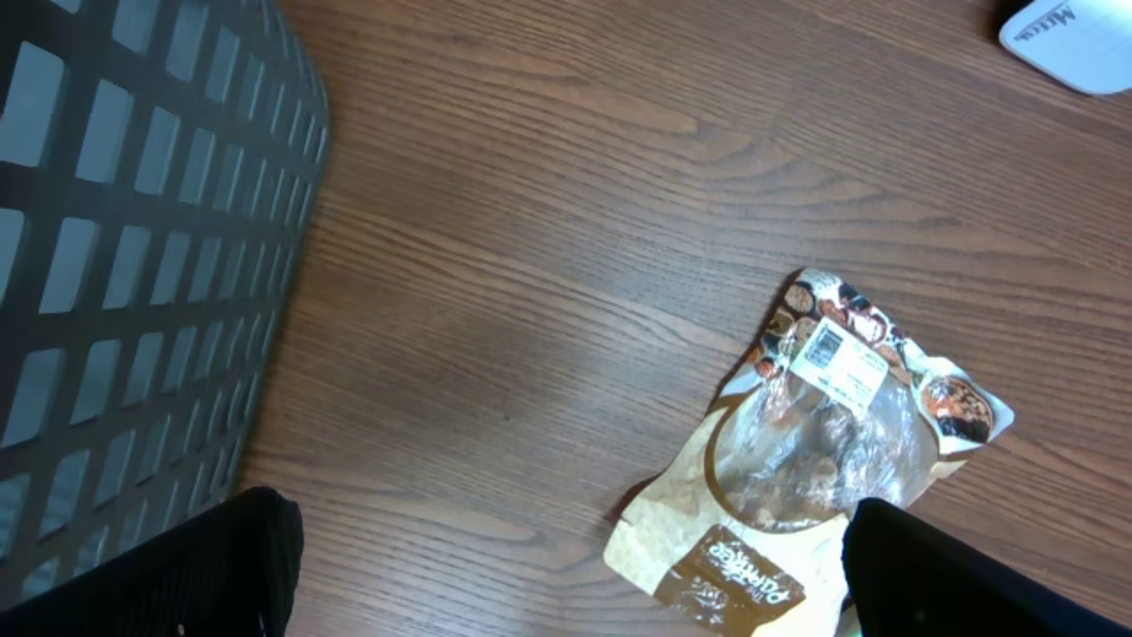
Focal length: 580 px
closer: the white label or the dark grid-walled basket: the dark grid-walled basket
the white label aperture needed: 5cm
